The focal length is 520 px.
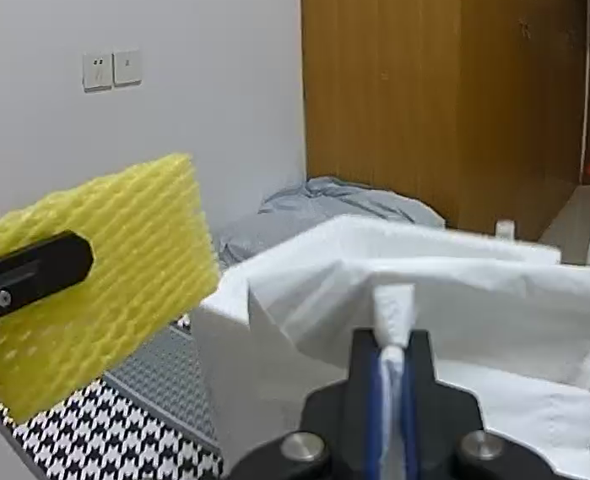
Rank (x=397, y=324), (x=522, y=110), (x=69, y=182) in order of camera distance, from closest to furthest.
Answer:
1. (x=397, y=324)
2. (x=69, y=182)
3. (x=522, y=110)

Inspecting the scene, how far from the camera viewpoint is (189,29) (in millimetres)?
1328

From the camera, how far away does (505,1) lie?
1.592 metres

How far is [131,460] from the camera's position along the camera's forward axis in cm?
38.1

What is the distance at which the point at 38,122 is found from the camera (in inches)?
41.86

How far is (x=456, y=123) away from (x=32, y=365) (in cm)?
144.1

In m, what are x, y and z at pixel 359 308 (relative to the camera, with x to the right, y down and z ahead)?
(0.014, 0.016, 0.117)

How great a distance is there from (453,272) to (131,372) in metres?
0.456

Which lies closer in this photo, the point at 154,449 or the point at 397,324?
the point at 397,324

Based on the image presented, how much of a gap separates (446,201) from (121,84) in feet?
3.297

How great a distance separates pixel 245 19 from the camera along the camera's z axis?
147.6 cm

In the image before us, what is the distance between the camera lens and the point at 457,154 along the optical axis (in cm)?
146.7

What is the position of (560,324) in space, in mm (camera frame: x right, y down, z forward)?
(66, 22, 117)

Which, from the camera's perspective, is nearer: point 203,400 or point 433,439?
point 433,439

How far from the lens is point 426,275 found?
0.377 feet

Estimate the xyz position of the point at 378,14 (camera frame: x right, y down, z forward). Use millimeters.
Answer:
(241, -694, 1478)

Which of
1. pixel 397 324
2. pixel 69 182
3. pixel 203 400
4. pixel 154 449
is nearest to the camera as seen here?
pixel 397 324

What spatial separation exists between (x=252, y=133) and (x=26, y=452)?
1339 millimetres

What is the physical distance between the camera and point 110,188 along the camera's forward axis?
0.182 meters

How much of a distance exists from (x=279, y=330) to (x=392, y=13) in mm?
1523

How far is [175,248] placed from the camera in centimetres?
20.4

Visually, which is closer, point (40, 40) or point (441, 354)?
point (441, 354)

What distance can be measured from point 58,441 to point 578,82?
3.562 meters
